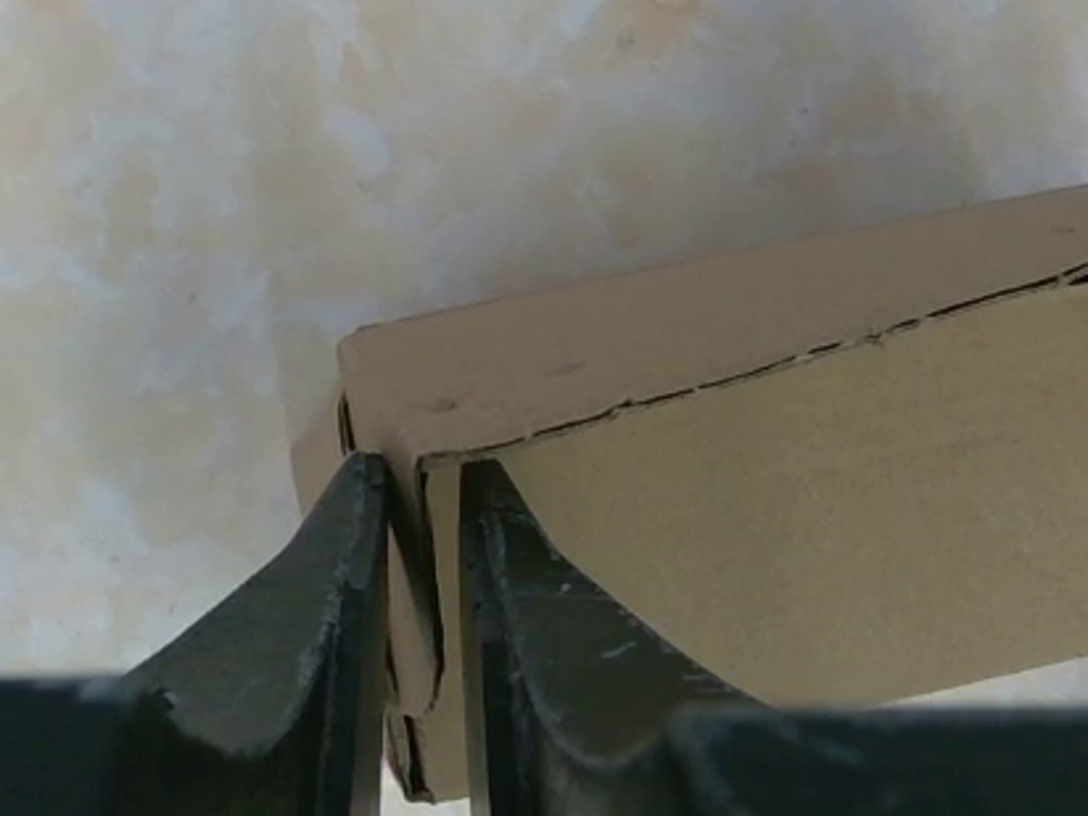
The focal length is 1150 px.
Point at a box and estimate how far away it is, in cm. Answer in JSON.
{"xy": [965, 444], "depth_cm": 17.9}
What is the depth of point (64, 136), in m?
0.34
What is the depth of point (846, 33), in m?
0.39
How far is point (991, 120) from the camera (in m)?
0.40
